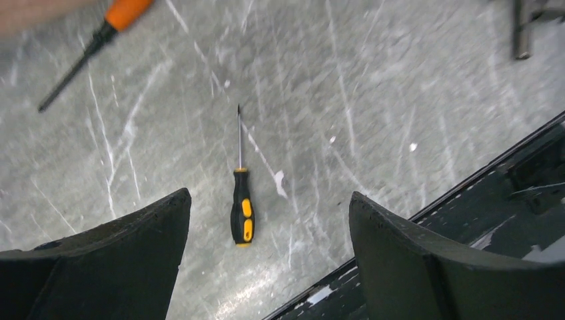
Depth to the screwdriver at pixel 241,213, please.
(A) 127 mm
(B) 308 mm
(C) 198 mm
B
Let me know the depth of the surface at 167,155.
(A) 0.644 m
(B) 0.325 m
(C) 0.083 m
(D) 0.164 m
B
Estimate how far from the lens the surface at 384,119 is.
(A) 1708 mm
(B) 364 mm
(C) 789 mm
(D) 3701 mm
B
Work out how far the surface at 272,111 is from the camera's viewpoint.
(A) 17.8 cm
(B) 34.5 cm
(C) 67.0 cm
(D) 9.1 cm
B
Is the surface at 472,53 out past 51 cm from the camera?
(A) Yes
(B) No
B
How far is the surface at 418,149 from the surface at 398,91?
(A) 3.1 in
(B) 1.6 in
A
